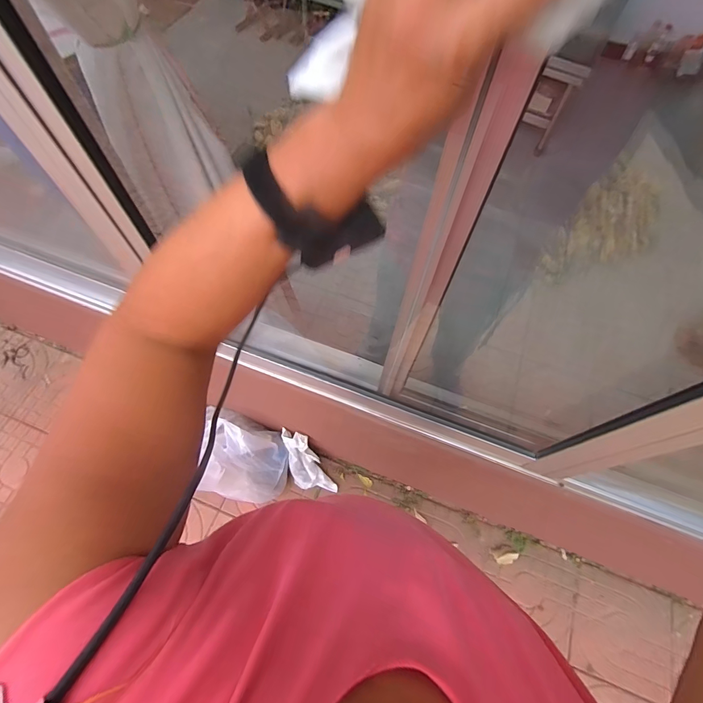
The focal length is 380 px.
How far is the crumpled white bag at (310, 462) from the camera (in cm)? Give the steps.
Opposite edges: (284, 428), (322, 490)
Actual size ≈ 24.4 cm
Apparent size = sqrt((322 - 284)^2 + (490 - 428)^2) = 73 px
Distance from the camera = focal length * actual size / apparent size = 380 * 24.4 / 73 = 127.0 cm
